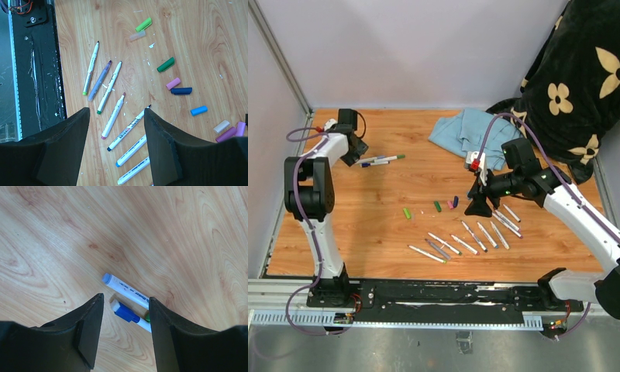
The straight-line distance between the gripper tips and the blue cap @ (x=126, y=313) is 0.03 metres.
